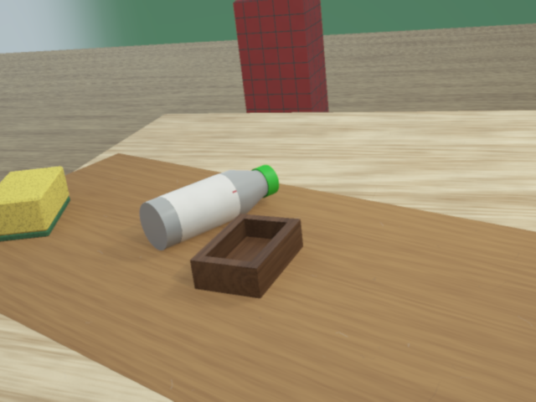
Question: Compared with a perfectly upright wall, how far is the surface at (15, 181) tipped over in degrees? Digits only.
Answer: 90

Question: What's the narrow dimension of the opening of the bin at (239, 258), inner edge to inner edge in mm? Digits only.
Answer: 40

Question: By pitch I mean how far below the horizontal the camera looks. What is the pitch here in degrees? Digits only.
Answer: 23

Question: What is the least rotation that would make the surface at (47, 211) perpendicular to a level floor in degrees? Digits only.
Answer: 1

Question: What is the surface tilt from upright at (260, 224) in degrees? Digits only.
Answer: 1

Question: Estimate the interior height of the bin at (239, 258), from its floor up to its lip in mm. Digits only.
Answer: 17

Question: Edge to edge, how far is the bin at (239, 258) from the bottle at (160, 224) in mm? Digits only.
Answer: 25

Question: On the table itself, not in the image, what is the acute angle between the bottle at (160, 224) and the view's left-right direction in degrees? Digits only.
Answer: 40

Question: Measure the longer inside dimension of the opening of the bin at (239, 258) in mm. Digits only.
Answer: 69

